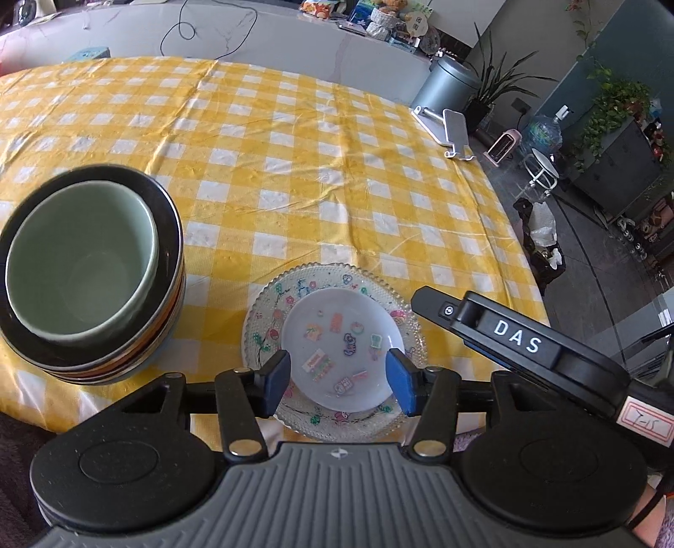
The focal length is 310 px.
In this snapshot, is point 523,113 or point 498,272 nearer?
point 498,272

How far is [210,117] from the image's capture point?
1.134 ft

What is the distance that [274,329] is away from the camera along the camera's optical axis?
0.749 feet

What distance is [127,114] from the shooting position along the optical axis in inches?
11.85

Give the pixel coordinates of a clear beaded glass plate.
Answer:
[269,312]

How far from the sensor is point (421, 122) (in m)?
0.538

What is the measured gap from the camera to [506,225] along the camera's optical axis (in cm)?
46.5

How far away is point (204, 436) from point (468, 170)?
56.0 cm

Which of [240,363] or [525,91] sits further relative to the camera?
[525,91]

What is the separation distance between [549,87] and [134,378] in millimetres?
2631

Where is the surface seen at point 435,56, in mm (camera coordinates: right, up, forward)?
(523, 1207, 1315)

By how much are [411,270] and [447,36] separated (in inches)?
71.76

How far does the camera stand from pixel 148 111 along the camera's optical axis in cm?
31.6

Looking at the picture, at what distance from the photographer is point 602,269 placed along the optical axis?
169.3cm

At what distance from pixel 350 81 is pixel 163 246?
5.303ft

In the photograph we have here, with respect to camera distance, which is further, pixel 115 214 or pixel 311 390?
pixel 311 390

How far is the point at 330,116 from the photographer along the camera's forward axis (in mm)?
434

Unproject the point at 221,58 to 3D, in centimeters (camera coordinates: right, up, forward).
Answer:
(-56.9, 108.5, 117.3)

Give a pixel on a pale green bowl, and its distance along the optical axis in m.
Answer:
[80, 270], 0.148 m

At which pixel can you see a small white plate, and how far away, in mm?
[343,350], 236 mm
